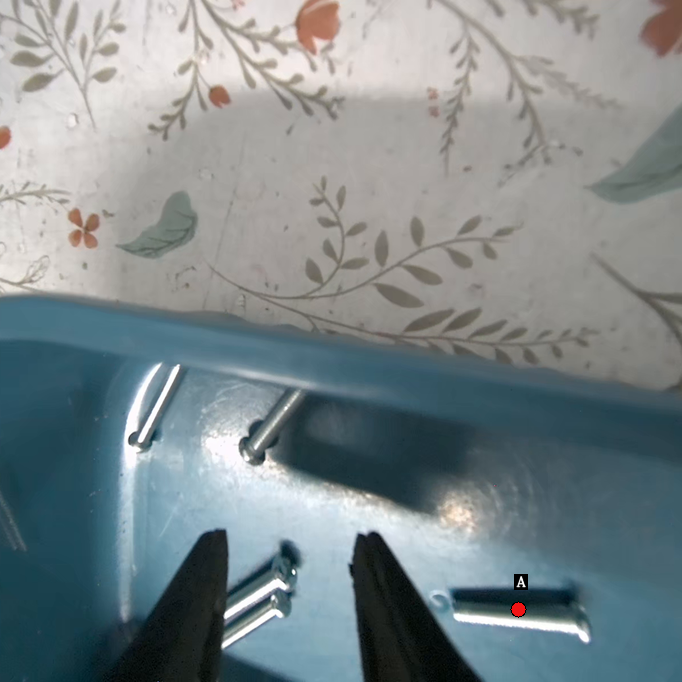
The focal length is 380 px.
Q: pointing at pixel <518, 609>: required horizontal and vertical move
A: right by 6.2 centimetres, down by 2.5 centimetres
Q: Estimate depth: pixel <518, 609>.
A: 10.8 centimetres
